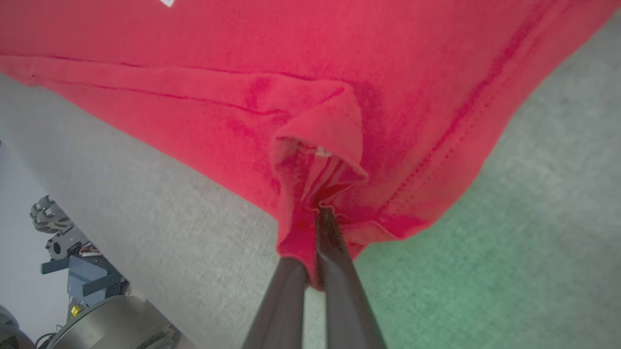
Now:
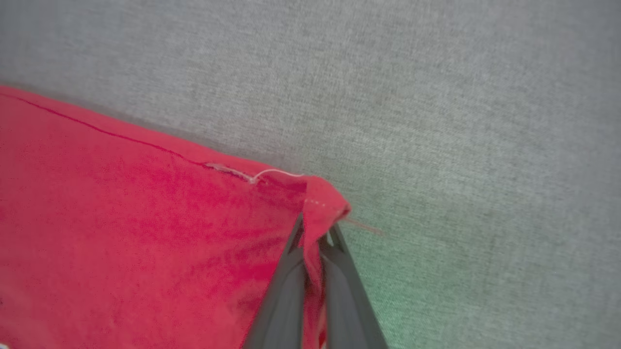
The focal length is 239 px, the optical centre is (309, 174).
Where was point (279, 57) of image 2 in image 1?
out of view
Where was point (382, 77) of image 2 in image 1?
out of view
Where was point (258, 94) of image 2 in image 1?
out of view
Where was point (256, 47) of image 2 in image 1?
out of view
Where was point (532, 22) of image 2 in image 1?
out of view
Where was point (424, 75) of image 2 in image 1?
out of view
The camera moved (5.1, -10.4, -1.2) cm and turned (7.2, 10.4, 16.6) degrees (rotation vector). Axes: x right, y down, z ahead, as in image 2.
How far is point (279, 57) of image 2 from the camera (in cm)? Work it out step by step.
In image 1: out of view, so can't triangulate
Estimated depth ≈ 11.8 cm
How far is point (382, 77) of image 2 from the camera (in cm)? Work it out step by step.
In image 1: out of view, so can't triangulate
Estimated depth ≈ 11.7 cm
